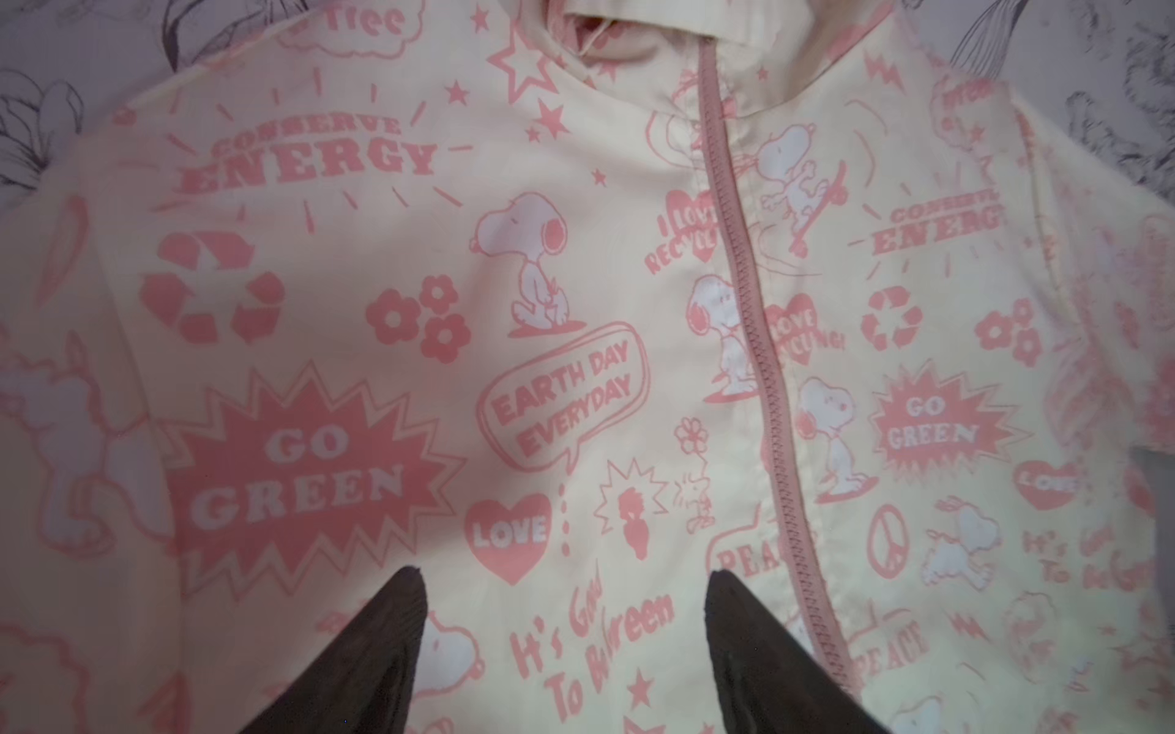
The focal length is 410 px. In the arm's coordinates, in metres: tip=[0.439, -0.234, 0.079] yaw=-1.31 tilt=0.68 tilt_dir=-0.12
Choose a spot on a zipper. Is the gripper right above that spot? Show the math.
Zipper: at (756, 355)
Spot straight below the gripper: (530, 539)
Offset right in the picture ~ 0.096 m
Offset up in the picture ~ 0.064 m
Picture right, in the arm's axes = (cos(yaw), sin(yaw)) = (cos(-1.31), sin(-1.31)) = (0.258, -0.966)
Picture up, in the arm's axes = (-sin(yaw), cos(yaw)) = (0.966, 0.258)
Move = offset right * picture right + offset up * picture up = 0.096 * (0.258, -0.966) + 0.064 * (0.966, 0.258) = (0.087, -0.076) m
Target = tip + move = (0.439, -0.234) + (0.087, -0.076) = (0.526, -0.310) m
Length of the move = sqrt(0.087**2 + (-0.076)**2) = 0.116 m
Lined up (within 0.02 m)? 0.116 >= 0.02, so no
